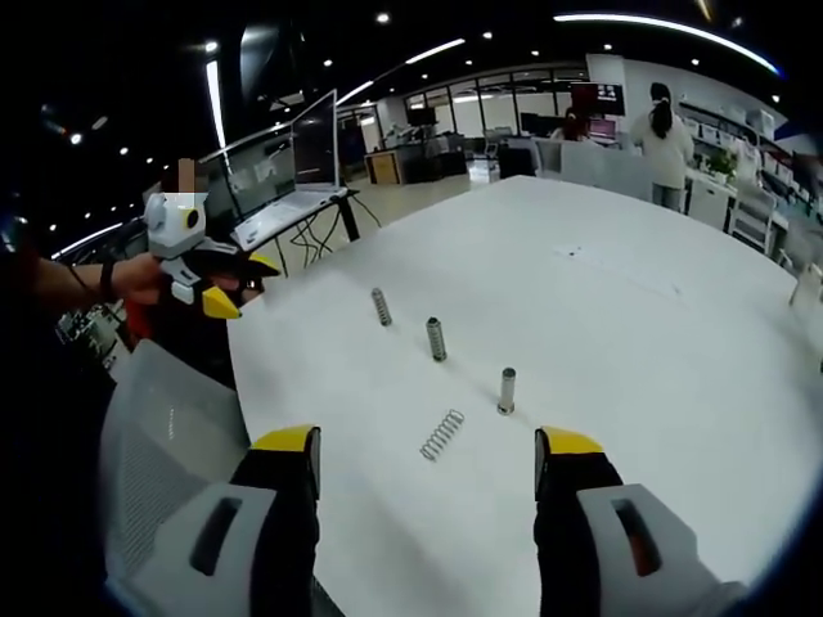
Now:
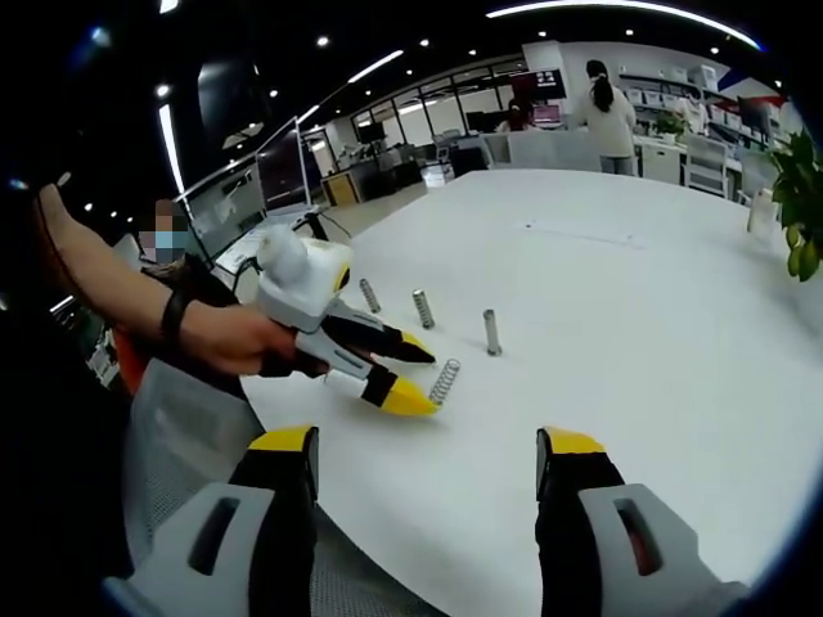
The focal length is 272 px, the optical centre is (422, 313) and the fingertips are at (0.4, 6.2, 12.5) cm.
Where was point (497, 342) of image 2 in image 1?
[511, 400]
